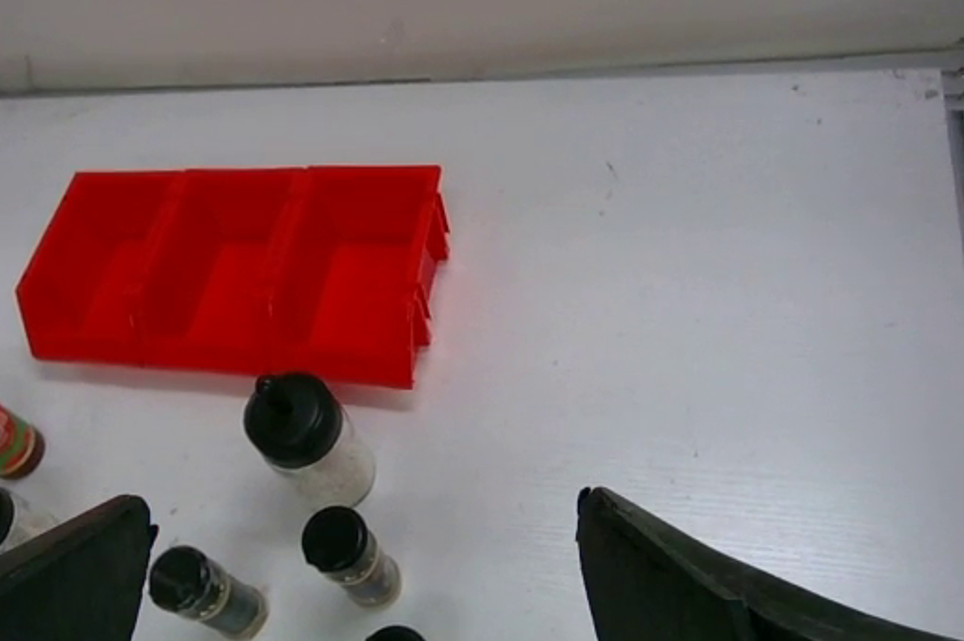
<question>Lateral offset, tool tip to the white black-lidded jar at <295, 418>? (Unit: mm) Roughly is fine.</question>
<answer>53 millimetres left, approximately.</answer>
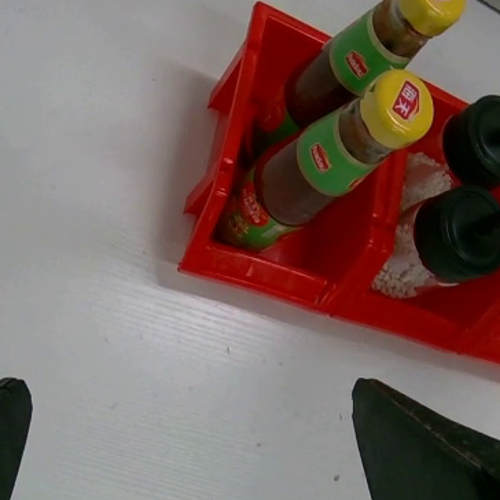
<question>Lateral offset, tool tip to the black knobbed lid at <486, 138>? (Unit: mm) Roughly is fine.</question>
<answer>195 millimetres right, approximately.</answer>
